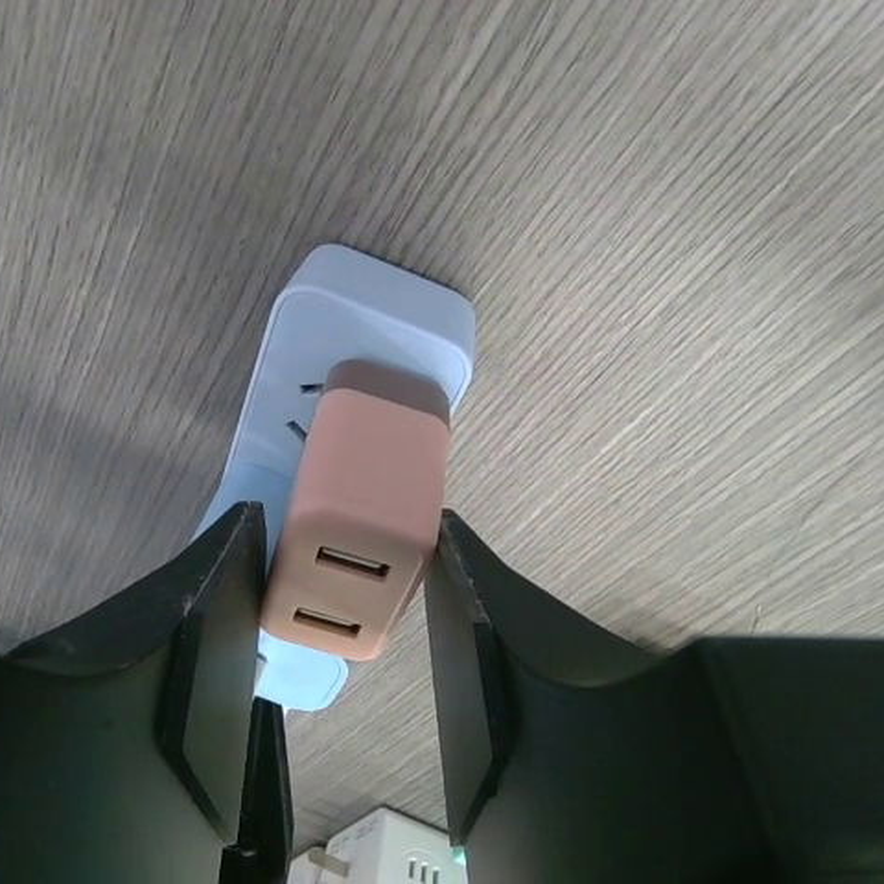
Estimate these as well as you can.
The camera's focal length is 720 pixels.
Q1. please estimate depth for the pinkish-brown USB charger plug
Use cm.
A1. That's 11.8 centimeters.

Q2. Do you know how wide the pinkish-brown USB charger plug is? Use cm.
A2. I'd put it at 2.5 centimeters.

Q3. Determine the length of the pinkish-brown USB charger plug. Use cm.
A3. It measures roughly 5.6 centimeters.

